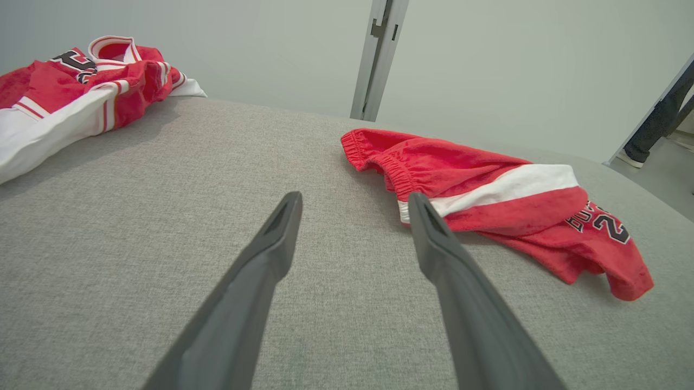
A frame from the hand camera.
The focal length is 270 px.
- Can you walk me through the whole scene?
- Two crumpled red and white sports garments lie on a gray, fabric-like surface, one at the upper left and the other to the right. Two dark gripper fingers reach in from the bottom. Behind the surface is a pale wall or partition, with part of a person's leg and shoe visible at the far right.
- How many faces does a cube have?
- A cube has six faces.
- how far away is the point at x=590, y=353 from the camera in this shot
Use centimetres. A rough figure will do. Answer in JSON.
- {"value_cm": 19}
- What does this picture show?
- A gripper's two fingers point toward a gray surface with red and white sportswear lying on it.
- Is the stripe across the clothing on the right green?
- No, it's white.
